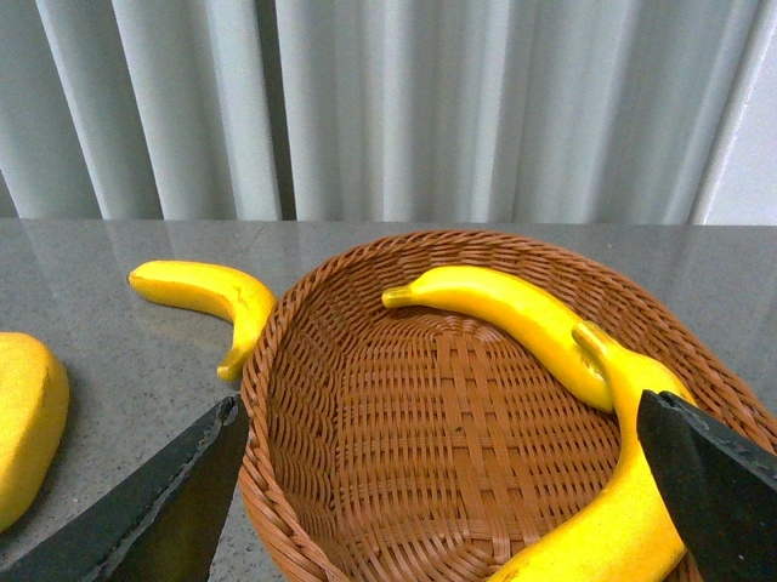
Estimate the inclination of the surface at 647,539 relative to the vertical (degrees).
74
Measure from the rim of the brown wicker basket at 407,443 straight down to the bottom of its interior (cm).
5.6
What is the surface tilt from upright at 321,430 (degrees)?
45
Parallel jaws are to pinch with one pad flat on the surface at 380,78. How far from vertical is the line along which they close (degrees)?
87
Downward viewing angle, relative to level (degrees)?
29
